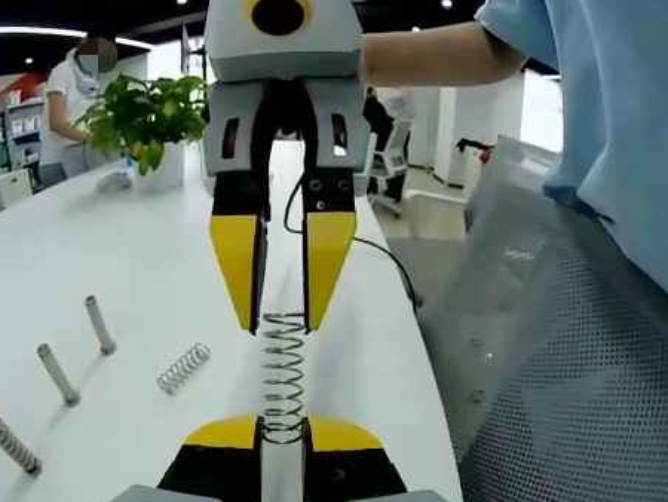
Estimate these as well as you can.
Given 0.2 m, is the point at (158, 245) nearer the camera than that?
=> No
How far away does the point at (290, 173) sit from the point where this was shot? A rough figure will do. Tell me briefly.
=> Maybe 0.92 m.
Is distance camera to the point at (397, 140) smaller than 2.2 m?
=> No
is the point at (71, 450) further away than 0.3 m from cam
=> No
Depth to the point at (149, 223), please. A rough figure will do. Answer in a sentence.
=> It's 0.51 m away.
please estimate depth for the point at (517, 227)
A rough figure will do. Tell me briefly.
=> Close to 0.25 m.
